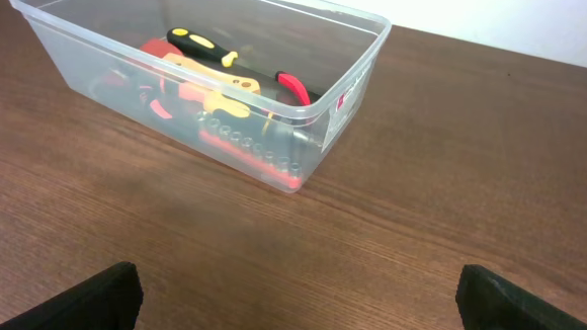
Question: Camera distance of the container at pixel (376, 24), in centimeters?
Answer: 31.7 cm

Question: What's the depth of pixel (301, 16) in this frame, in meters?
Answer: 0.357 m

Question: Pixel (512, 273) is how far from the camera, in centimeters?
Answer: 24.8 cm

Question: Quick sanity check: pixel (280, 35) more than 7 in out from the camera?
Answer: yes

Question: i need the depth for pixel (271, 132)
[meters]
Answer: 0.236 m

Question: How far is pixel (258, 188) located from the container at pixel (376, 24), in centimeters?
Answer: 19.5 cm

